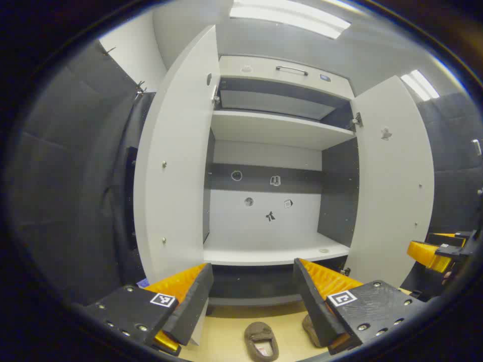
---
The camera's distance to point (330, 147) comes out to 56 cm.
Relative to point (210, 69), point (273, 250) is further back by 15 cm.
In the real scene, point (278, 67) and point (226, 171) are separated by 48 cm, point to point.
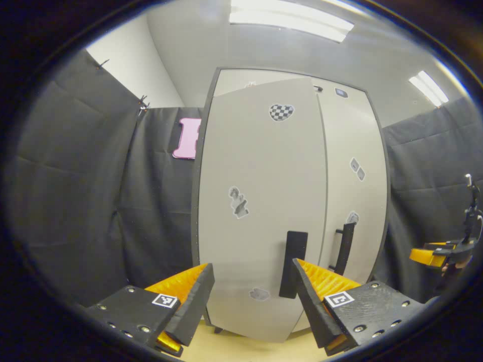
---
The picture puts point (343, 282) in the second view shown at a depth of 7 cm.
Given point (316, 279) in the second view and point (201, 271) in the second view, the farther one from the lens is point (201, 271) in the second view.
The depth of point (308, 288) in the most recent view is 8 cm.
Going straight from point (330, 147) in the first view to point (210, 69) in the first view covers 53 cm.
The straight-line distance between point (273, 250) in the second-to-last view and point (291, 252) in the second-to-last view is 6 cm.
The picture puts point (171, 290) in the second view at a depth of 8 cm.
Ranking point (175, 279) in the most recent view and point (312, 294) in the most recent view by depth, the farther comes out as point (175, 279) in the most recent view.
